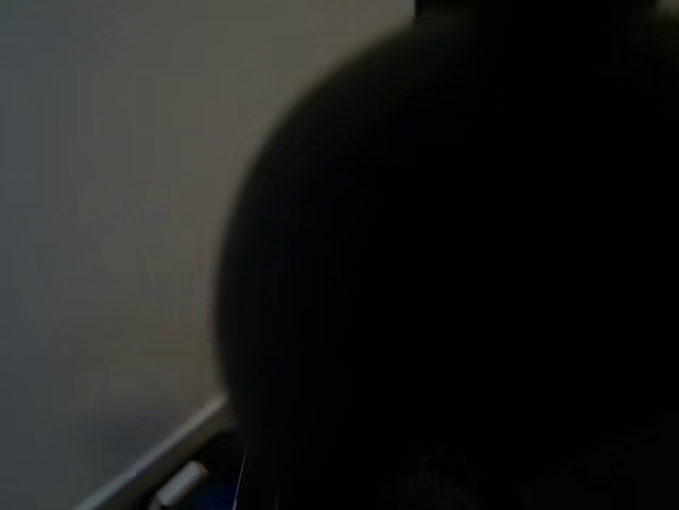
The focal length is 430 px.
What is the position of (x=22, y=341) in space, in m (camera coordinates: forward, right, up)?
(0.377, -0.279, -0.080)

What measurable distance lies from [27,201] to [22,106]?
72 millimetres

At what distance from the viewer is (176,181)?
0.398 m

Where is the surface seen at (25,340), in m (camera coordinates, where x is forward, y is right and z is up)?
(0.378, -0.277, -0.079)

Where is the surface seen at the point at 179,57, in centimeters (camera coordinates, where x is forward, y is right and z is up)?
(34.8, -13.0, 15.6)

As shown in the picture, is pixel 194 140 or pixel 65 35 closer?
pixel 65 35

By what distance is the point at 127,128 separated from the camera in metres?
0.348

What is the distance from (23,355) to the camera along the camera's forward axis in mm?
384

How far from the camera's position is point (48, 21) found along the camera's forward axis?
0.937 feet

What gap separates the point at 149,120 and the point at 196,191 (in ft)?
0.266

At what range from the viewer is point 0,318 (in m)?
0.356

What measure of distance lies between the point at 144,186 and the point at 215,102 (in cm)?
9.8

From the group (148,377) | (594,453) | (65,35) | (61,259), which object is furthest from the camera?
(148,377)

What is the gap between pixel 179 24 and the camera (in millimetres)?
336

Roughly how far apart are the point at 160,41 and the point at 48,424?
38.2 centimetres

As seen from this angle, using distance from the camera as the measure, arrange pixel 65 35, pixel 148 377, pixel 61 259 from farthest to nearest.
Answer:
pixel 148 377 > pixel 61 259 > pixel 65 35

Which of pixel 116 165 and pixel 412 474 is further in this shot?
pixel 116 165

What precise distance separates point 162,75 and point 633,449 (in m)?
0.377

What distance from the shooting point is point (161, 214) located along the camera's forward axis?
0.404 metres

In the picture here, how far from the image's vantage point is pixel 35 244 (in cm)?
34.7

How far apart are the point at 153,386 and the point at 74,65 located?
0.346 meters

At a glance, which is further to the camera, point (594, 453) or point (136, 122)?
point (136, 122)

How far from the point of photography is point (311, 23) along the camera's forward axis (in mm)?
407
